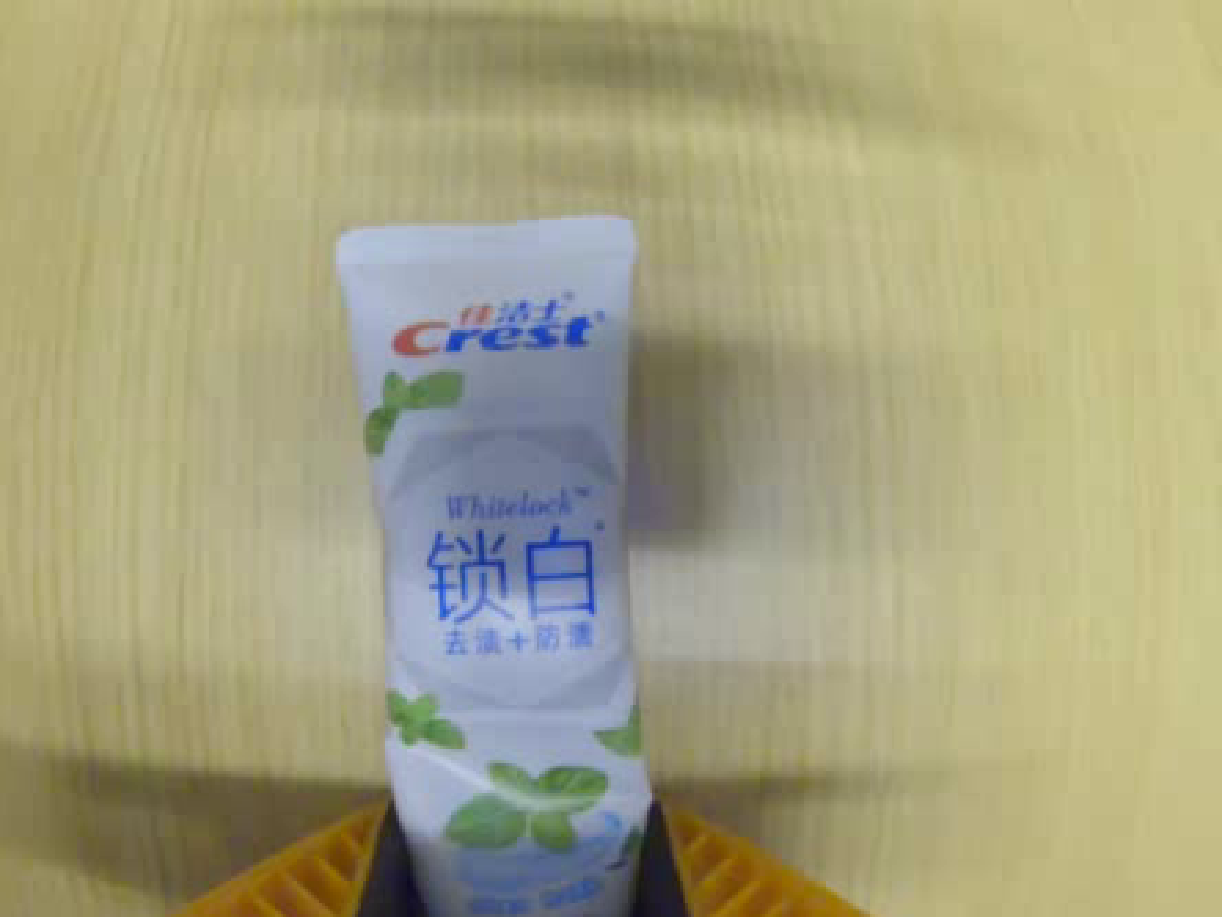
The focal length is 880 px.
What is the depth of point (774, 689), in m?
0.14
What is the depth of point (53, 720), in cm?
13.7
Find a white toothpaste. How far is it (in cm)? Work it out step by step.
Position in the image: (496, 585)
Endpoints: (386, 666), (634, 653)
Span in pixels = sqrt((634 - 386)**2 + (666 - 653)**2) = 248 px
Real span ~ 3.4 cm
Depth = focal length * real span / span in pixels = 880 * 3.4 / 248 = 12.1 cm
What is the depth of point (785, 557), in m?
0.14
